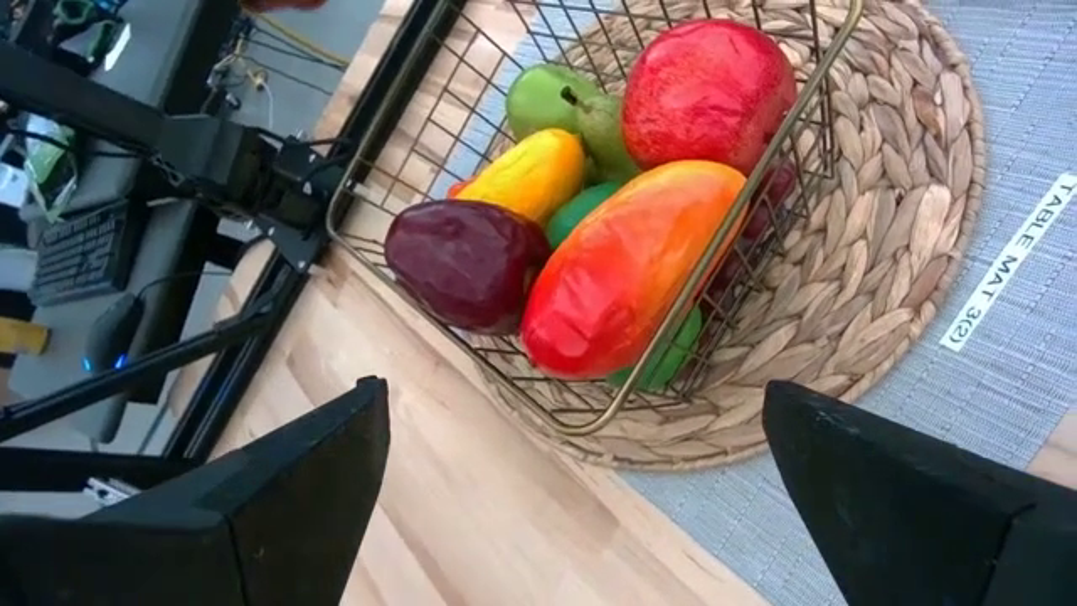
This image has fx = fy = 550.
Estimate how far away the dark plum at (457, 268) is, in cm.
27.7
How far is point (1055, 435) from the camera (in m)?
0.242
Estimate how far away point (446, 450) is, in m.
0.448
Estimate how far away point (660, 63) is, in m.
0.257
